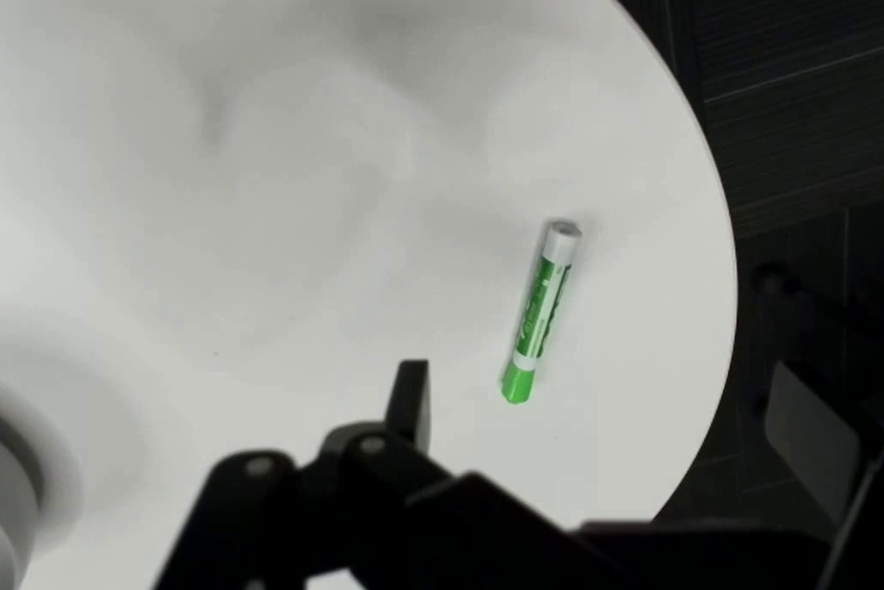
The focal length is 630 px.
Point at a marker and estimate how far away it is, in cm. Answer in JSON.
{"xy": [564, 233], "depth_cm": 34.8}
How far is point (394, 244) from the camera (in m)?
0.353
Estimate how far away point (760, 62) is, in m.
1.117
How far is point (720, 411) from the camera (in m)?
1.511
